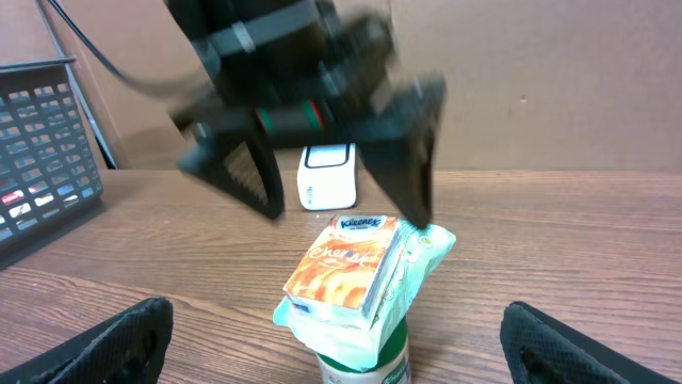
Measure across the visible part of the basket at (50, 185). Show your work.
Actual span ≈ 26.7 cm
Edges: (51, 65), (51, 226)
Span in the image = 226 − 65 = 161 px
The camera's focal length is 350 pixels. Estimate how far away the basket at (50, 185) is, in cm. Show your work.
Depth = focal length × actual span ÷ span in the image = 350 × 26.7 ÷ 161 = 58.0 cm
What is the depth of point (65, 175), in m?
0.598
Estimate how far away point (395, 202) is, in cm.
16.6
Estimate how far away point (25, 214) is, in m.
0.541
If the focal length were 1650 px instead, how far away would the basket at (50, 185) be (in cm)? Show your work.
Depth = focal length × actual span ÷ span in the image = 1650 × 26.7 ÷ 161 = 273.6 cm
